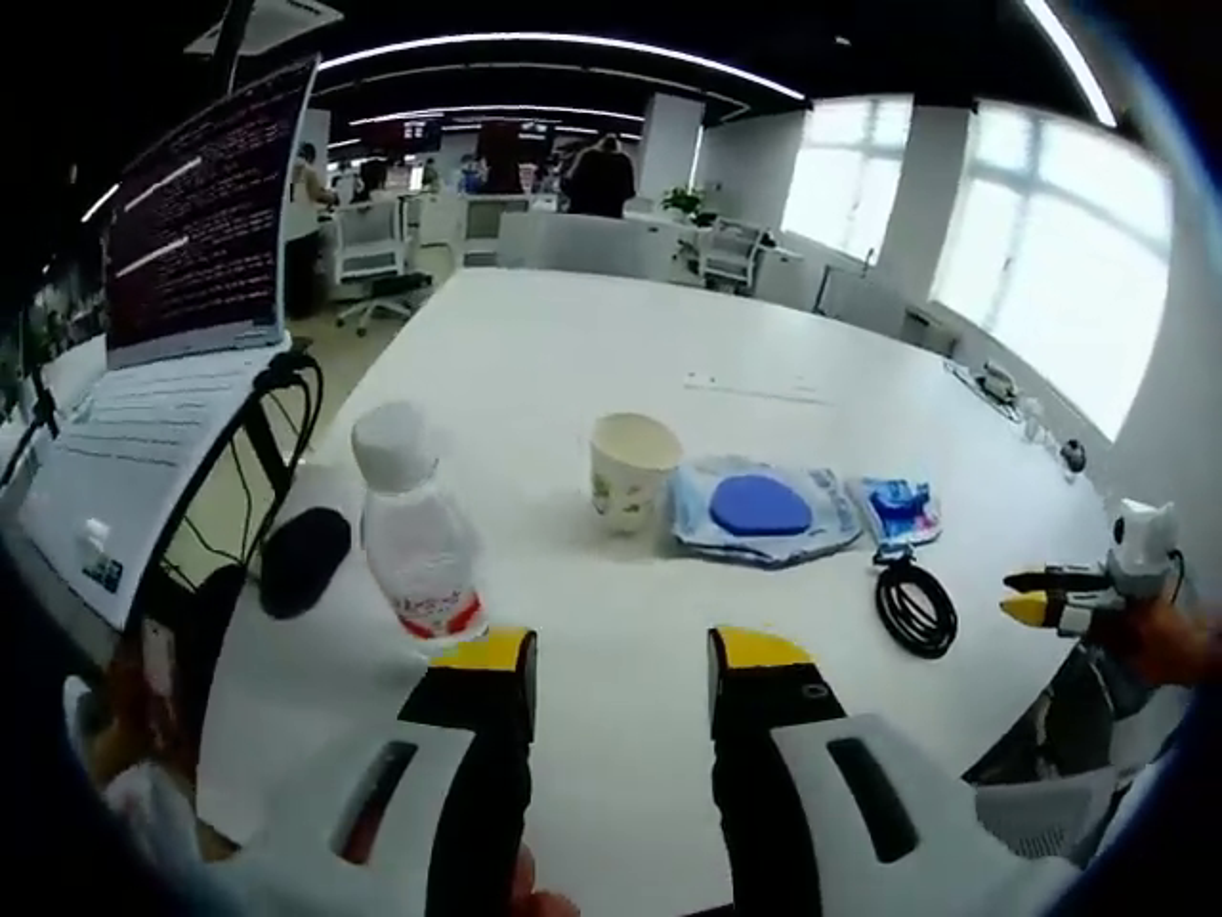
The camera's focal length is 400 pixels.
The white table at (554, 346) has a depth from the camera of 606 millimetres.
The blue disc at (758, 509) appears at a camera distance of 367 millimetres.
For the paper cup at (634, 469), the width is 61 millimetres.
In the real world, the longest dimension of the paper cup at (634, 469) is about 98 millimetres.
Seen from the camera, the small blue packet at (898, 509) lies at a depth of 387 millimetres.
